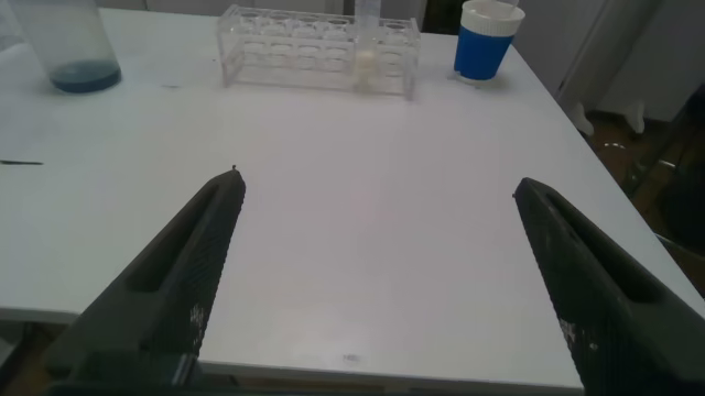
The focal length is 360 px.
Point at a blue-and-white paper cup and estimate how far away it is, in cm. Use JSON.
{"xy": [492, 18], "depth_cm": 42.7}
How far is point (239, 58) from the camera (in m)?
0.452
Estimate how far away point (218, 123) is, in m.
0.389
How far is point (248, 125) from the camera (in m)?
0.388
